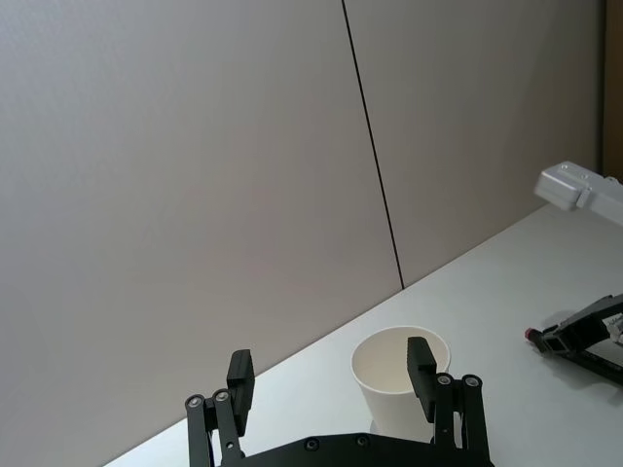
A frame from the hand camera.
The spot at (425, 331) and the spot at (316, 235): which is further from the camera?
the spot at (316, 235)
what depth is the paper cup at (384, 398) at
(in millimeters) Roughly is fine.
304 mm
The spot at (254, 35) is how far from the spot at (484, 22) (millimeters)? Roughly is fine.
370 mm
